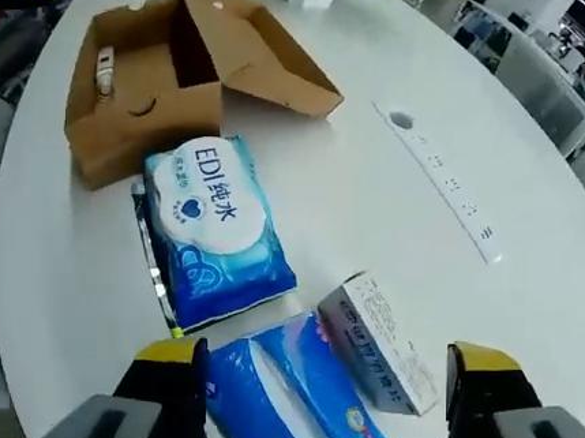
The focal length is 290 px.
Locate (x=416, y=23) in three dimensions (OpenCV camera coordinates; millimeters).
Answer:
(383, -637, 712)

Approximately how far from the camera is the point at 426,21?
2.536 ft

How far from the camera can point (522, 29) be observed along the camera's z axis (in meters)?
2.803

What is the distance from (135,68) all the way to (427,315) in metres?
0.509

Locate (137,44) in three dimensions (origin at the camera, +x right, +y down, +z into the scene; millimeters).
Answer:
(-274, -287, 369)

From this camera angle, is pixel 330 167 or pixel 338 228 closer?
pixel 338 228

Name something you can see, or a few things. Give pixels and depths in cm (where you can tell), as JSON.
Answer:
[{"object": "white power strip", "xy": [439, 180], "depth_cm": 35.2}, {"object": "box", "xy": [139, 97]}, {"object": "small white carton", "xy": [377, 344], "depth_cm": 17.7}, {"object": "blue soft tissue pack", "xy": [213, 227], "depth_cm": 18.7}]

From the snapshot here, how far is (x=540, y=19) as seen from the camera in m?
2.422

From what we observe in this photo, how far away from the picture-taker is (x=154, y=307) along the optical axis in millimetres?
217

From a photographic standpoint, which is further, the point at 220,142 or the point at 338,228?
the point at 338,228

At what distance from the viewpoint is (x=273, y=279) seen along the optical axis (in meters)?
0.207

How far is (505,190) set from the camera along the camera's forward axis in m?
0.382

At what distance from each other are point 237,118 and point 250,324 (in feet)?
0.785

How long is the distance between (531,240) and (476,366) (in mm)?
410

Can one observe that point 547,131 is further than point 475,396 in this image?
Yes

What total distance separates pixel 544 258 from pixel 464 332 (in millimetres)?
240

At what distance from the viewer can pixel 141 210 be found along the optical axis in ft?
0.832

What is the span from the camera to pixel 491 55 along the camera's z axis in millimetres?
2815
